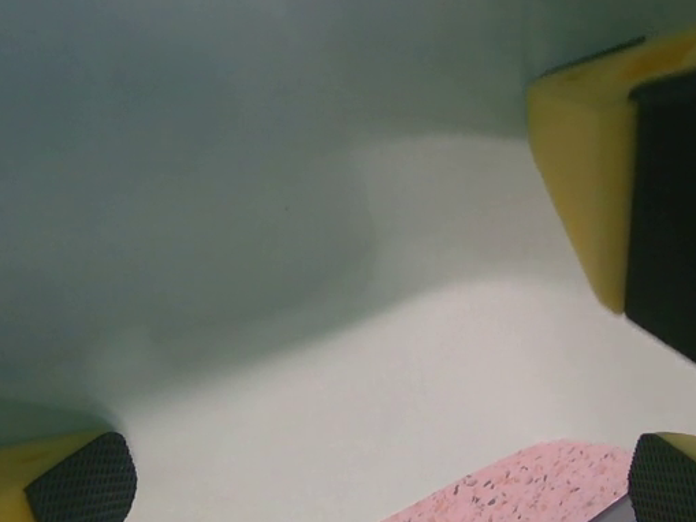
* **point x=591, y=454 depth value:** 183 mm.
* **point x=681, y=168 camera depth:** 60 mm.
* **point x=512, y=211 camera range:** 125 mm.
